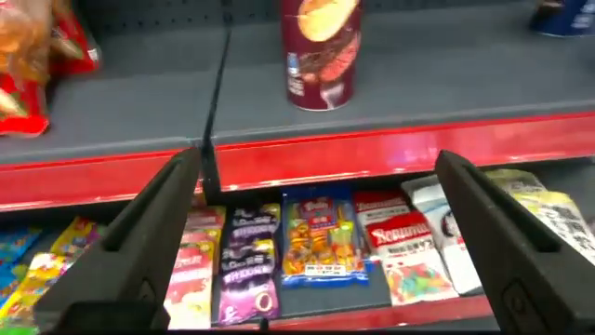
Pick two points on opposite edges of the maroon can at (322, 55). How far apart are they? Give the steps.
True span ≈ 6.1 cm
Endpoints: (285, 55), (357, 55)
Apparent span = 357 − 285 = 72 px
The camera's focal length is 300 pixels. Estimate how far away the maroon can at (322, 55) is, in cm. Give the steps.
Depth = focal length × true span / apparent span = 300 × 6.1 / 72 = 25.4 cm
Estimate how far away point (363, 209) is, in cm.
68.0
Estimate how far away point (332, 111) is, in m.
0.279
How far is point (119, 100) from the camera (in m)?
0.330
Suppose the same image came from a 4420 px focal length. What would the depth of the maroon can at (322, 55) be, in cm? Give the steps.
Depth = focal length × true span / apparent span = 4420 × 6.1 / 72 = 374.5 cm
